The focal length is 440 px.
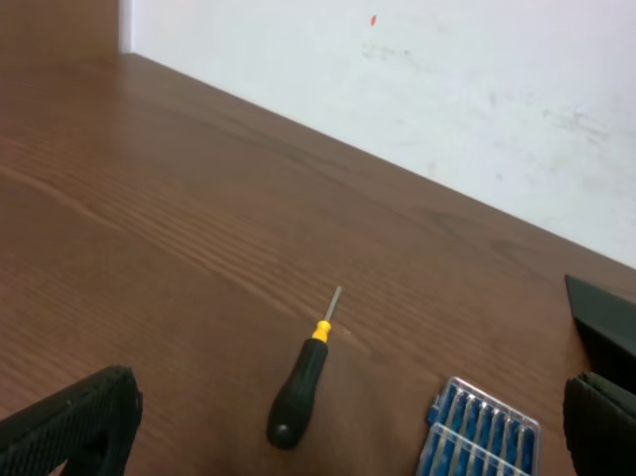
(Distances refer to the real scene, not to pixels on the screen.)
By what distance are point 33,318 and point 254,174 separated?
0.880 ft

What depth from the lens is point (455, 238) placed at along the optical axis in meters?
0.49

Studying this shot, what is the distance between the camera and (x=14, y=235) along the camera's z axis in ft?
1.13

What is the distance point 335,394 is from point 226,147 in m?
0.35

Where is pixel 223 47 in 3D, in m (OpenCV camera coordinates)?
(-0.133, -0.271, 0.636)

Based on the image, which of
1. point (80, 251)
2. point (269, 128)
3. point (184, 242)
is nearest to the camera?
point (80, 251)

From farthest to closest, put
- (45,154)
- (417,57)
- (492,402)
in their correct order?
(417,57), (45,154), (492,402)

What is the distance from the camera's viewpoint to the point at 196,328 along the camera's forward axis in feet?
1.02

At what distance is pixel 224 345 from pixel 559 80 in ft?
1.51

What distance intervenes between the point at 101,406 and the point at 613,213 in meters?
0.60

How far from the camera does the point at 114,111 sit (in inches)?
21.40

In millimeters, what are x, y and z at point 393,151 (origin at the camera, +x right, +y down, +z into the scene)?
(106, -119, 601)

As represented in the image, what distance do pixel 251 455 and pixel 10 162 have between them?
13.75 inches

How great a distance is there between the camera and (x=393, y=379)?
31.2 centimetres

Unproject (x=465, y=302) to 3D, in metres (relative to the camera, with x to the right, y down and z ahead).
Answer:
(0.139, 0.061, 0.402)

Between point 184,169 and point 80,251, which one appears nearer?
point 80,251

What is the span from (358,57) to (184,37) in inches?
10.58

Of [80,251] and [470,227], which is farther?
[470,227]

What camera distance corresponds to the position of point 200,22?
63.2 cm

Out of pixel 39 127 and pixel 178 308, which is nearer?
pixel 178 308

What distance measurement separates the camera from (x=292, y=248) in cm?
40.9

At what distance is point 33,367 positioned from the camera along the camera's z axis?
0.26 m

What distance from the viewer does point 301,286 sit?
14.60 inches
